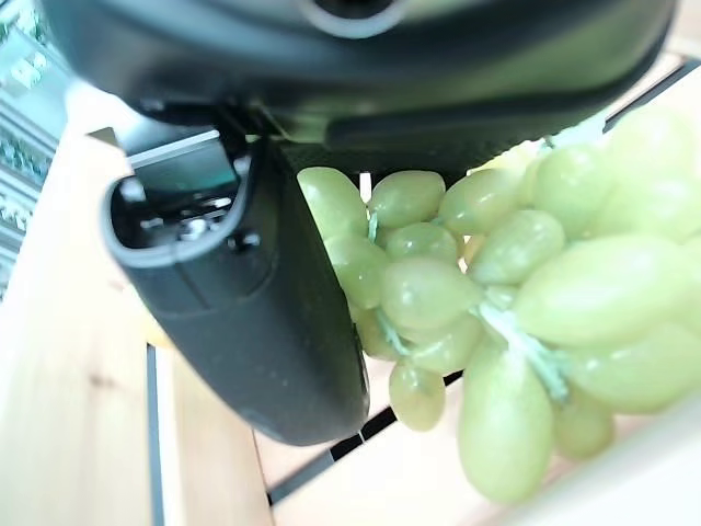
Is the spot at (664, 386) at a shallower depth than the spot at (209, 59)?

no

From the camera's point of view, which is nearer: the spot at (424, 420) or the spot at (595, 326)?

spot at (595, 326)

distance from the spot at (681, 148) to the spot at (664, 386) (meters)? Number only.

0.06

how far apart the spot at (595, 326) and the spot at (424, 420)
[meters] Number only.

0.06

how far is the spot at (535, 271) from the spot at (561, 158) in real life
[meters] Number only.

0.03

